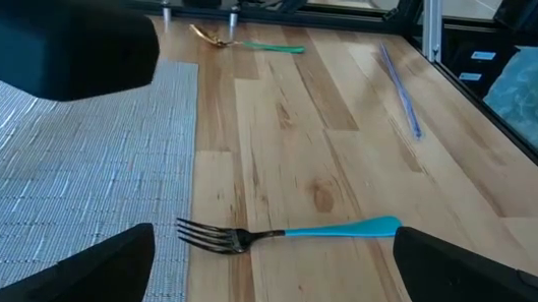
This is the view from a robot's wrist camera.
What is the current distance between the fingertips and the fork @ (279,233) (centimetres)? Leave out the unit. 13.6
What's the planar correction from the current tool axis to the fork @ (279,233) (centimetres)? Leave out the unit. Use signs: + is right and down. 1.0, 6.1
